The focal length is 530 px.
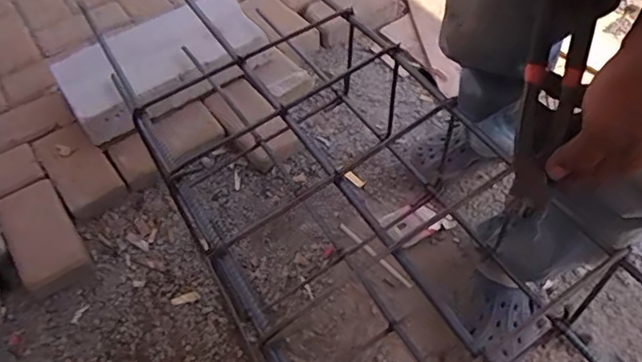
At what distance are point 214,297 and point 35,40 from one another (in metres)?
0.740

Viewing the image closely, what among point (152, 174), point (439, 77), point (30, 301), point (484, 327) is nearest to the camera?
point (484, 327)

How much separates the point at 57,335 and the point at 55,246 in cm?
15.6

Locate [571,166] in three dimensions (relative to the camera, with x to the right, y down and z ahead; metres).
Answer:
(0.175, -0.010, 0.372)

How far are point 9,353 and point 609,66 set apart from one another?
3.024ft

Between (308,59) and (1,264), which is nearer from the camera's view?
(1,264)

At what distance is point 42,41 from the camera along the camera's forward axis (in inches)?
46.83

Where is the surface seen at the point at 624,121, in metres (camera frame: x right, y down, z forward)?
(0.188, -0.037, 0.331)

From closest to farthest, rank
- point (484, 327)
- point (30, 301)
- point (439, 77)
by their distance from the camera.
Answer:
point (484, 327), point (30, 301), point (439, 77)

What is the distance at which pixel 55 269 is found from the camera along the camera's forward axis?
908 mm

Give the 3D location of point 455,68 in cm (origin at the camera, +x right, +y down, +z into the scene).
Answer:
(28.7, -23.8, 113.5)

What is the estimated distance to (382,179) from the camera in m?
1.015

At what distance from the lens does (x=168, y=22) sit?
110.1cm

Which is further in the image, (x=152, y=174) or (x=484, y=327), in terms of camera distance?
(x=152, y=174)

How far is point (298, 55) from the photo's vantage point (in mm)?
1183

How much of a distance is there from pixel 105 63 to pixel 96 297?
441 millimetres

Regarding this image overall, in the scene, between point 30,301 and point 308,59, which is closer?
point 30,301

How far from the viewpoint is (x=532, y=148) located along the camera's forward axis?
38.0 cm

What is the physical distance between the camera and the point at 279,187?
1.008m

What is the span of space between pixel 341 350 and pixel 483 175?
1.395 ft

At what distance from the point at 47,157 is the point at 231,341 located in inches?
19.75

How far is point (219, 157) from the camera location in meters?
1.025

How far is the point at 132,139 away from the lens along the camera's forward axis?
3.385 feet
